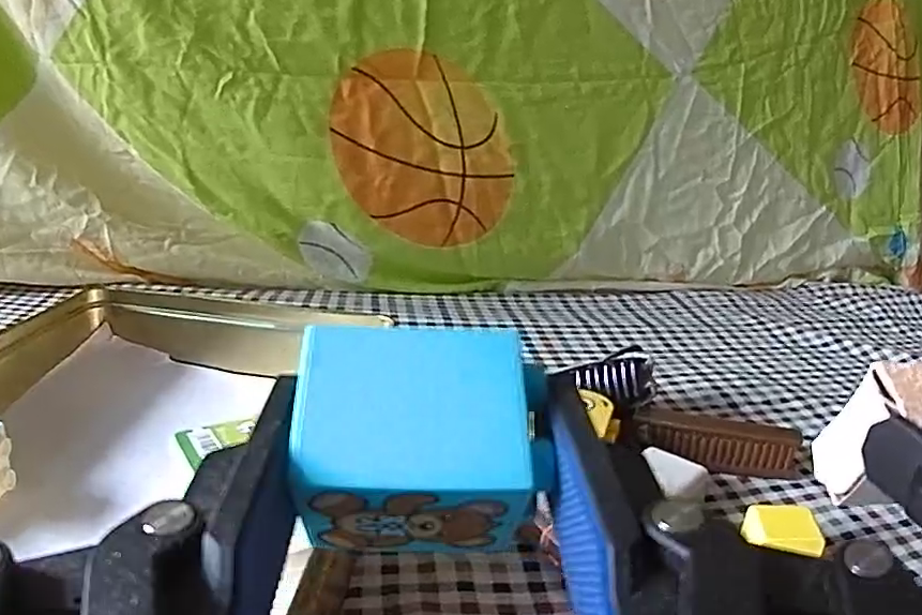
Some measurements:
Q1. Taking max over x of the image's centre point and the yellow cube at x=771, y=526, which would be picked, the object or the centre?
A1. the object

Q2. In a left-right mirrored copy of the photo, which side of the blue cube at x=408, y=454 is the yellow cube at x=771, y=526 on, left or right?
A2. left

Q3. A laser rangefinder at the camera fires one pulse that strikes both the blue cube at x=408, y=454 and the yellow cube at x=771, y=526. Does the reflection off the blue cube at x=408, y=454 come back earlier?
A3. yes

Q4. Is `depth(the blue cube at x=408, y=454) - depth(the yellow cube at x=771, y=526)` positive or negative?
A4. negative

